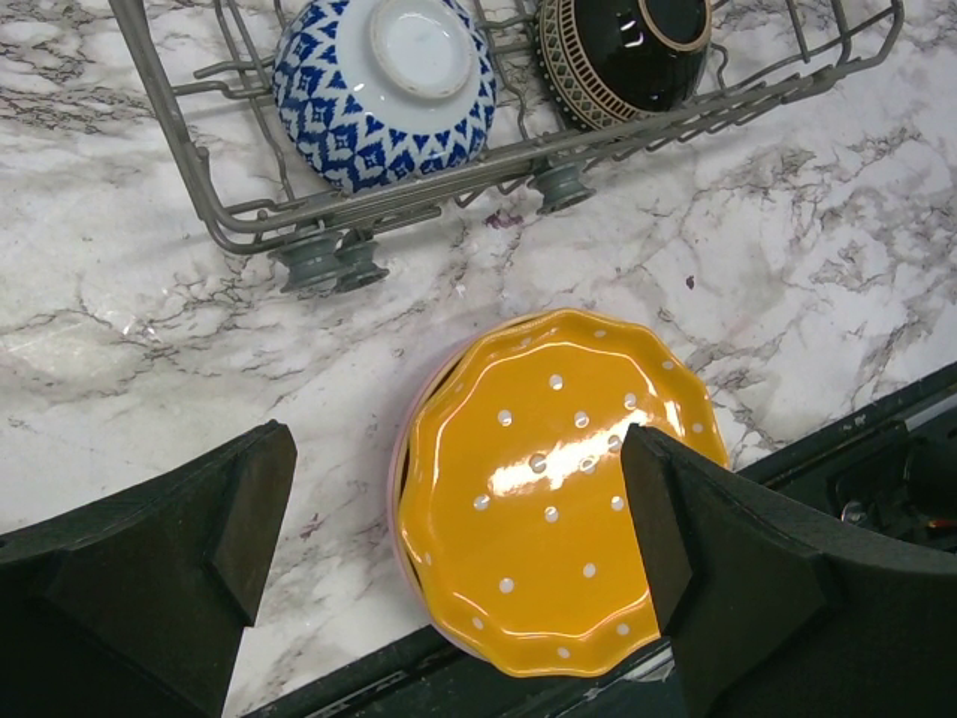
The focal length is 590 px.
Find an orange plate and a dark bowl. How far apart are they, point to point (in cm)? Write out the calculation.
Orange plate: pixel (516, 530), depth ≈ 31.6 cm
Dark bowl: pixel (619, 60), depth ≈ 32.1 cm
Gap across the image ≈ 26.4 cm
Depth gap = 32.1 − 31.6 = 0.5 cm
Total distance = √(gap across the image² + depth gap²) = √(26.4² + 0.5²) = 26.4 cm
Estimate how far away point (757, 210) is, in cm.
43.5
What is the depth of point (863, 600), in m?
0.059
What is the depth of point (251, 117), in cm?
29.7
